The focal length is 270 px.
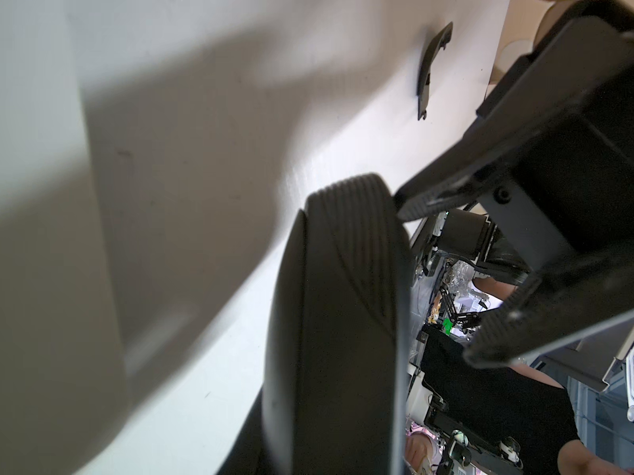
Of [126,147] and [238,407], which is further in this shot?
[238,407]

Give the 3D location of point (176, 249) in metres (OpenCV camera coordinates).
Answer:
(-0.037, 0.003, 0.069)

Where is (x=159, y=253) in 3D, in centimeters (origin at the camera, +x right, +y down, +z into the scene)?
(-3.9, 0.4, 6.5)

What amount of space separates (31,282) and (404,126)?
191mm

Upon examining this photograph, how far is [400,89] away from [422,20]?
0.045 m

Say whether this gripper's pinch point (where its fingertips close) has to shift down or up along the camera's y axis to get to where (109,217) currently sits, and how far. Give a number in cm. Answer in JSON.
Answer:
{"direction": "up", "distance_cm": 5.4}

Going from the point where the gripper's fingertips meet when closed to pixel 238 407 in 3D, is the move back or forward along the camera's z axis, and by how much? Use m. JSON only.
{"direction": "forward", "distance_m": 0.021}

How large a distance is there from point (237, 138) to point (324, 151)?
0.046m

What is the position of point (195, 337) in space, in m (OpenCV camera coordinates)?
(-0.038, 0.029, 0.084)

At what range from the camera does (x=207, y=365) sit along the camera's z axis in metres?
0.096

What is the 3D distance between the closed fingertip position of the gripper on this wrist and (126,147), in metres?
0.088

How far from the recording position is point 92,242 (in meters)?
0.053

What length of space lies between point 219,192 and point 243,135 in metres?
0.016

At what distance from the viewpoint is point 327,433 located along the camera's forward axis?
3.8 cm

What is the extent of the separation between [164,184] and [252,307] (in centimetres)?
6.1

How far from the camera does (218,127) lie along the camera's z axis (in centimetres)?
6.7

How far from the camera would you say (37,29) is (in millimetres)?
39

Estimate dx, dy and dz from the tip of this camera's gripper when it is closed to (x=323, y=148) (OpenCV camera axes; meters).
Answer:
(0.003, -0.084, 0.014)

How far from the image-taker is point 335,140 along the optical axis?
0.114 meters

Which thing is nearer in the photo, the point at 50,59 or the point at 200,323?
the point at 50,59

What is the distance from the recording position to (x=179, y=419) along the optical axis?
0.296 ft

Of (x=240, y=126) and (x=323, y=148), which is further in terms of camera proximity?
(x=323, y=148)

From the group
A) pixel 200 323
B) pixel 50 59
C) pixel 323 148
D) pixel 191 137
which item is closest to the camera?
pixel 50 59

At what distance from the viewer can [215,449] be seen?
0.363 ft

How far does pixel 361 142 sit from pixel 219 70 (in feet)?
0.277

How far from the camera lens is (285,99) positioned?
84 mm

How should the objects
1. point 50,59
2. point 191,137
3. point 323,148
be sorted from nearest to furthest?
point 50,59 → point 191,137 → point 323,148
